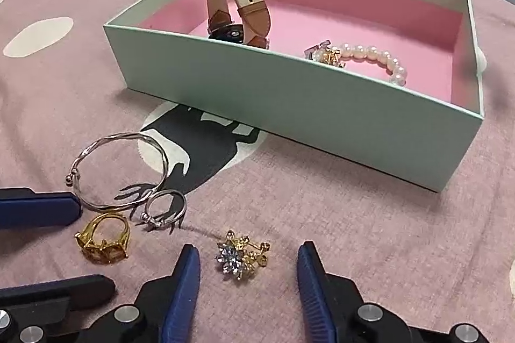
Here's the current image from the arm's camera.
Give the 3D coordinates of the flower brooch relative to the camera origin, in mm, with the axis convention x right, y down, z forward. Answer: -2, 35, 120
